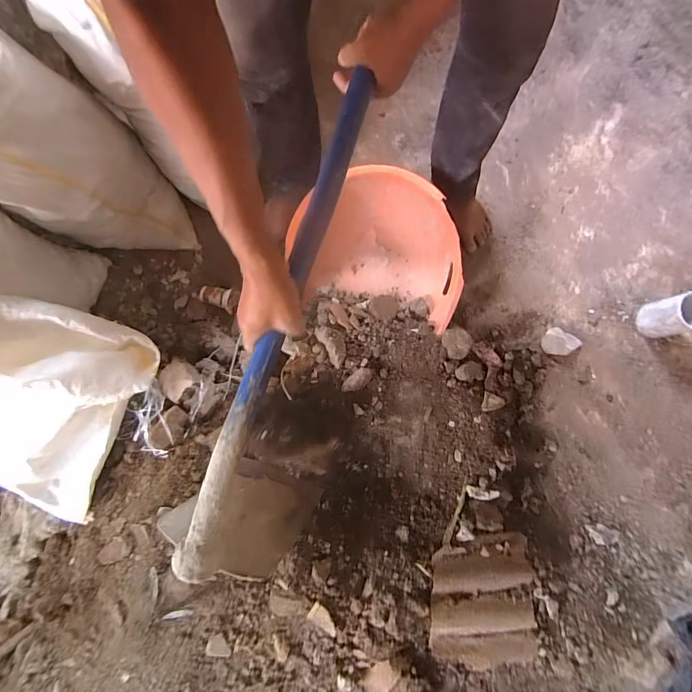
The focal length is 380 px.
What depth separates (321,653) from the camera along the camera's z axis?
74.9 cm

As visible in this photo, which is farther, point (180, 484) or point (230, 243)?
point (180, 484)

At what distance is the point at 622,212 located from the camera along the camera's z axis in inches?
39.46

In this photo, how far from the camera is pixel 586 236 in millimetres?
1002

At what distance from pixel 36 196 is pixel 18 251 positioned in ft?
0.475

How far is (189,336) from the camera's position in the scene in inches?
36.19

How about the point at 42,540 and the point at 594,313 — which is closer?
the point at 42,540

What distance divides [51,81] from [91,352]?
1.455 feet

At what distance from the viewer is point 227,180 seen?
0.376 meters

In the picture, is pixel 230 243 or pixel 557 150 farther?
pixel 557 150

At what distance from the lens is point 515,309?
996mm

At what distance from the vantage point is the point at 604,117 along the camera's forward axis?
1.029m

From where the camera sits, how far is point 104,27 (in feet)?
1.730

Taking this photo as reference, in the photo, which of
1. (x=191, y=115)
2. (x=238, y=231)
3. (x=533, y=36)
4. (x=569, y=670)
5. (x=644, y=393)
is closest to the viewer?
(x=191, y=115)

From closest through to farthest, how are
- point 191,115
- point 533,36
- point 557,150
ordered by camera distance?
1. point 191,115
2. point 533,36
3. point 557,150

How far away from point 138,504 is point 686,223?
1436 mm

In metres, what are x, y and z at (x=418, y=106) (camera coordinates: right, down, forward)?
(0.198, -0.656, 1.051)

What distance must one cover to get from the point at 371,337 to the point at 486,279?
0.368 metres

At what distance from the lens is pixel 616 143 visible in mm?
1019

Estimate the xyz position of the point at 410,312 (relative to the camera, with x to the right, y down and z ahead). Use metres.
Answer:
(0.164, -0.087, 0.981)

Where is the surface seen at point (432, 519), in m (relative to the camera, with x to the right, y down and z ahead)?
(0.188, 0.378, 0.837)

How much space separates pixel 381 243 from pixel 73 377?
0.750 metres

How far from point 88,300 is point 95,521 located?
0.474 metres
